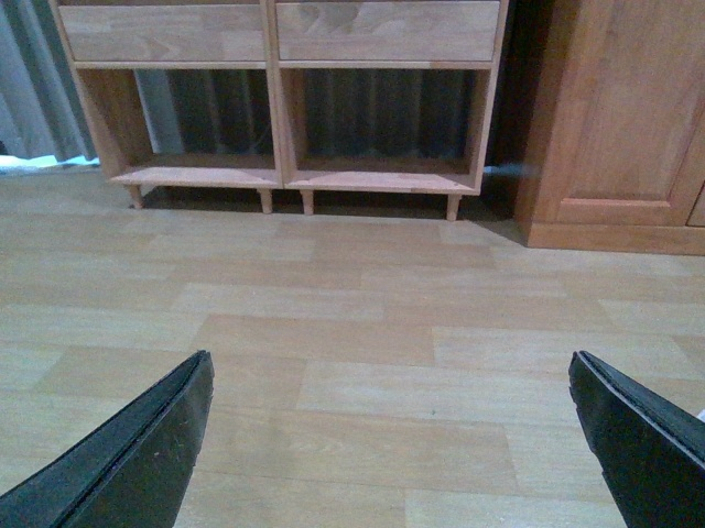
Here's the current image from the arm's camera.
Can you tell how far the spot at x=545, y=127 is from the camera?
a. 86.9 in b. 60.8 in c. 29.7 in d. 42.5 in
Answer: d
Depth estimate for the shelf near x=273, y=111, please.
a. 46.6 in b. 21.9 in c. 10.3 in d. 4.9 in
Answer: a
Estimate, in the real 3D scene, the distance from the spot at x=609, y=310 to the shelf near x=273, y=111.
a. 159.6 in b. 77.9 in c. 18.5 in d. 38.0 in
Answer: d
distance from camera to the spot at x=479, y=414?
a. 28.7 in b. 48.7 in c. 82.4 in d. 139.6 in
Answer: a
